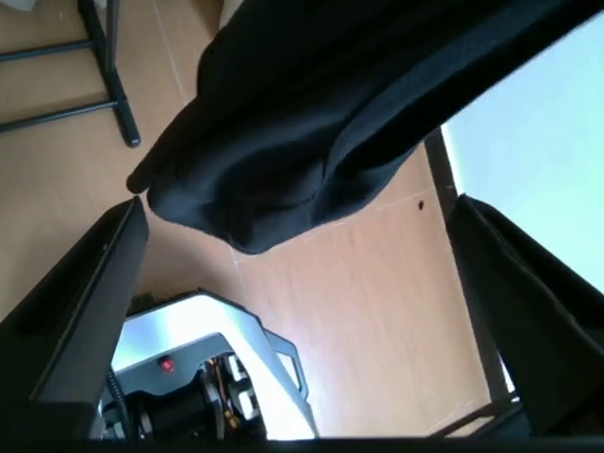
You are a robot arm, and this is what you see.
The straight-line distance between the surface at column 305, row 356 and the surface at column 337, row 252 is 0.352 meters.
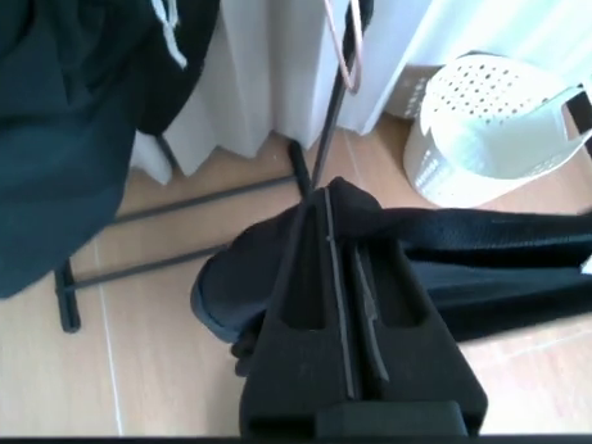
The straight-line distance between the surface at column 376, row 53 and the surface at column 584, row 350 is 1.092 meters.
